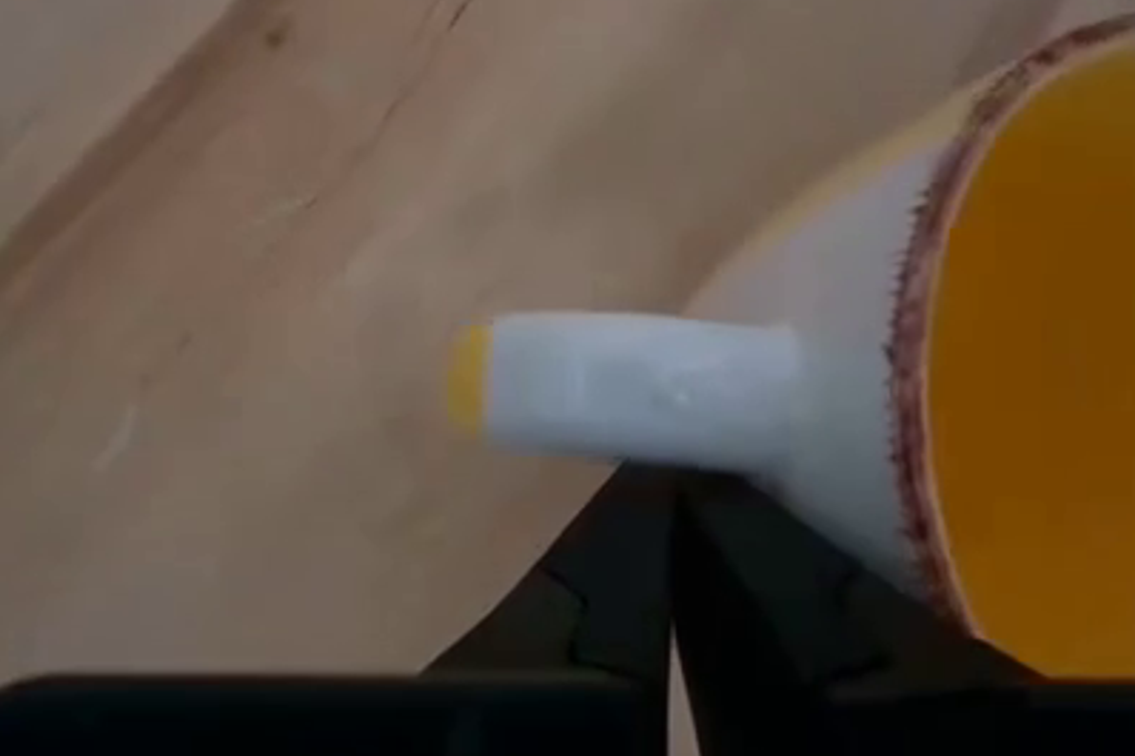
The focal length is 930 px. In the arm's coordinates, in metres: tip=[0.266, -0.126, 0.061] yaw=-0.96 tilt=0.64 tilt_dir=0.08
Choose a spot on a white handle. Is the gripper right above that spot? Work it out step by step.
White handle: at (620, 386)
Where the gripper would land: (676, 502)
Gap right in the image ≈ -0.013 m
Gap up in the image ≈ 0.011 m
Image right, in the arm's axes = (cos(yaw), sin(yaw)) = (cos(-0.96), sin(-0.96)) = (0.574, -0.819)
Image up, in the arm's axes = (-sin(yaw), cos(yaw)) = (0.819, 0.574)
Move = gap right × image right + gap up × image up = -0.013 × (0.574, -0.819) + 0.011 × (0.819, 0.574) = (0.002, 0.017) m
New position = tip + move = (0.266, -0.126) + (0.002, 0.017) = (0.268, -0.109) m
Length of the move = √(0.002² + 0.017²) = 0.017 m
Lined up (within 0.02 m)? 0.017 < 0.02, so yes
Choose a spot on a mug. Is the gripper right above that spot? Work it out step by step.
Mug: at (1087, 358)
Where the gripper would land: (676, 502)
Gap right in the image ≈ 0.058 m
Gap up in the image ≈ 0.019 m
Image right, in the arm's axes = (cos(yaw), sin(yaw)) = (cos(-0.96), sin(-0.96)) = (0.574, -0.819)
Image up, in the arm's axes = (-sin(yaw), cos(yaw)) = (0.819, 0.574)
Move = gap right × image right + gap up × image up = 0.058 × (0.574, -0.819) + 0.019 × (0.819, 0.574) = (0.049, -0.037) m
New position = tip + move = (0.266, -0.126) + (0.049, -0.037) = (0.315, -0.163) m
Length of the move = √(0.049² + (-0.037)²) = 0.061 m
Lined up (within 0.02 m)? 0.061 ≥ 0.02, so no
